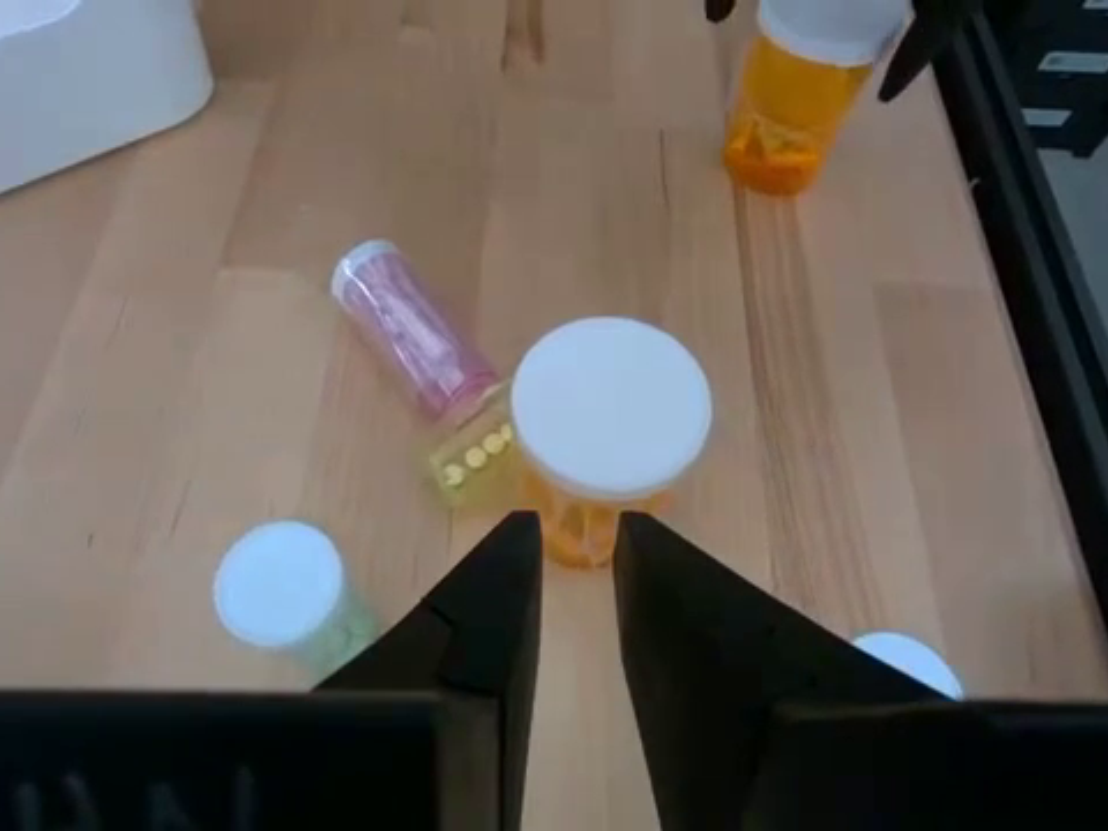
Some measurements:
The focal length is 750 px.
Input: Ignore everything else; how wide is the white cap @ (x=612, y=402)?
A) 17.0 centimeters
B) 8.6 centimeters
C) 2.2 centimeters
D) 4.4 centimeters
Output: D)
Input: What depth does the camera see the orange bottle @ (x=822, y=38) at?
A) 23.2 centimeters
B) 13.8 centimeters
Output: A)
